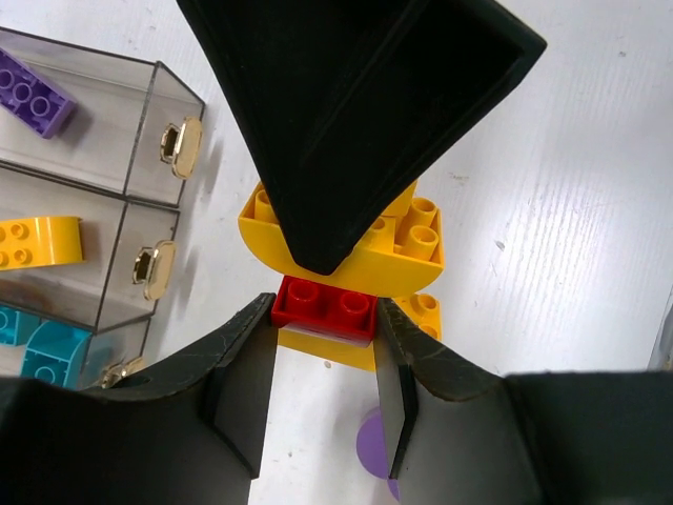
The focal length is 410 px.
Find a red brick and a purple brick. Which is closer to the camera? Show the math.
Red brick: pixel (327, 303), depth ≈ 12.8 cm
Purple brick: pixel (32, 95), depth ≈ 27.7 cm
Depths: 12.8 < 27.7
Closer to the camera: red brick
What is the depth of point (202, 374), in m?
0.078
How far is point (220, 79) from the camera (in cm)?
8.3
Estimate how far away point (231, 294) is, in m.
0.291
